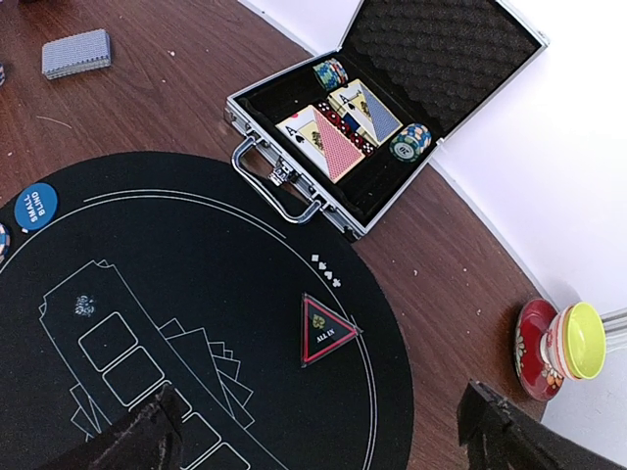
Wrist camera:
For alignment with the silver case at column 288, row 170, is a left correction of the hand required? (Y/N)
Y
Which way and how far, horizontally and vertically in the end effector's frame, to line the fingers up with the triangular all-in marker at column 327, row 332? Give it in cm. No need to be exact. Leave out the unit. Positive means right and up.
1, -12
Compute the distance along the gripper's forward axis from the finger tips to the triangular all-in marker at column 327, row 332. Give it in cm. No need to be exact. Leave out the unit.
18
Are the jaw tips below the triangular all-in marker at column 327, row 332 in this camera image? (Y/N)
Y
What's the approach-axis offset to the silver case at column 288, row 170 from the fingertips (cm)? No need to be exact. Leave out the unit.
26
